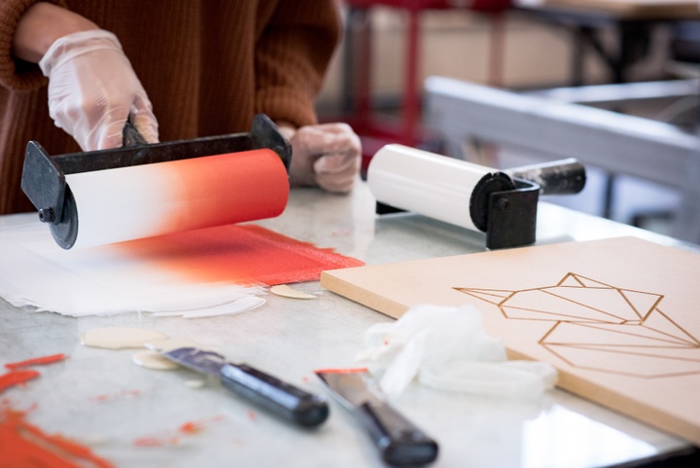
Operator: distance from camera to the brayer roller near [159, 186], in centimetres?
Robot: 109.6 cm
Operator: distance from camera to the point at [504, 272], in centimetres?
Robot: 106.2 cm
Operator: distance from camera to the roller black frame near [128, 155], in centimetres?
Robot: 112.8 cm
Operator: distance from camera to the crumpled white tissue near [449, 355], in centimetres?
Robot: 89.6 cm
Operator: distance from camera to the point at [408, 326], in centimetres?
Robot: 91.7 cm
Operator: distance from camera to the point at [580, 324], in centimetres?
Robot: 95.8 cm
